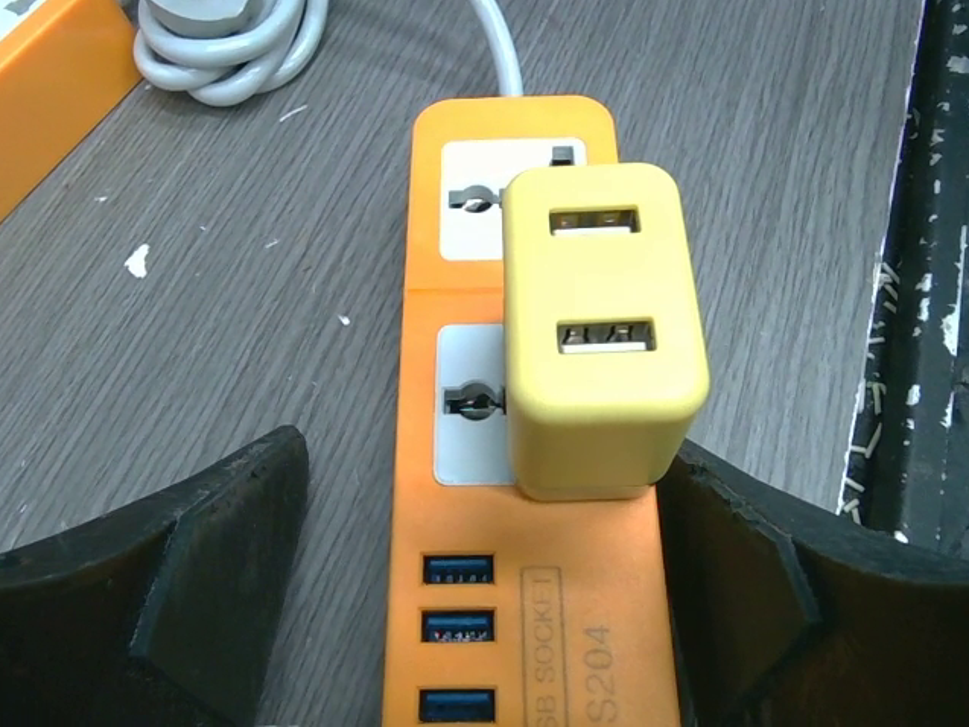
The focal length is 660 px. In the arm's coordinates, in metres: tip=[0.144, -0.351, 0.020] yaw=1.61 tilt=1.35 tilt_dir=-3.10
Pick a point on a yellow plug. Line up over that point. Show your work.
Yellow plug: at (604, 338)
Going straight down, the gripper lands at: (478, 445)
Error right in the image ≈ 0.021 m
Error up in the image ≈ -0.010 m (as if seen from straight overhead; perspective puts the point's pixel above the landing spot)
Image right, in the arm's axes = (cos(yaw), sin(yaw)) = (cos(1.61), sin(1.61)) = (-0.039, 0.999)
Image up, in the arm's axes = (-sin(yaw), cos(yaw)) = (-0.999, -0.039)
Move = error right × image right + error up × image up = 0.021 × (-0.039, 0.999) + (-0.010) × (-0.999, -0.039) = (0.009, 0.021) m
Goal = tip + move = (0.144, -0.351) + (0.009, 0.021) = (0.153, -0.330) m
Length of the move = √(0.009² + 0.021²) = 0.023 m
Lined up to begin with (within 0.02 m)? 0.023 ≥ 0.02, so no
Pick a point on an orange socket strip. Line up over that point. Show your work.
Orange socket strip: at (568, 662)
Going straight down, the gripper lands at: (478, 445)
Error right in the image ≈ 0.015 m
Error up in the image ≈ -0.048 m
Image right, in the arm's axes = (cos(yaw), sin(yaw)) = (cos(1.61), sin(1.61)) = (-0.039, 0.999)
Image up, in the arm's axes = (-sin(yaw), cos(yaw)) = (-0.999, -0.039)
Move = error right × image right + error up × image up = 0.015 × (-0.039, 0.999) + (-0.048) × (-0.999, -0.039) = (0.047, 0.017) m
Goal = tip + move = (0.144, -0.351) + (0.047, 0.017) = (0.191, -0.334) m
Length of the move = √(0.047² + 0.017²) = 0.050 m
Lined up to begin with (within 0.02 m)? 0.050 ≥ 0.02, so no
